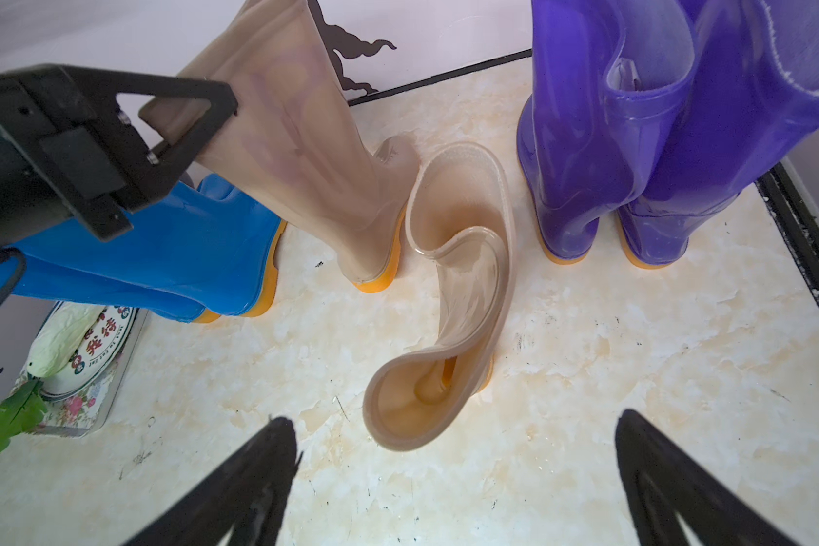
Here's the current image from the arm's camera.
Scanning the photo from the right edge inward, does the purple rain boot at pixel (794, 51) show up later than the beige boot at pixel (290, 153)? no
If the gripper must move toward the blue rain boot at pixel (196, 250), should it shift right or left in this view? left
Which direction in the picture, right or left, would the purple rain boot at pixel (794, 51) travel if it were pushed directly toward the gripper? left
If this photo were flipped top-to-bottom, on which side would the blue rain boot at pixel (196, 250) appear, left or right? left
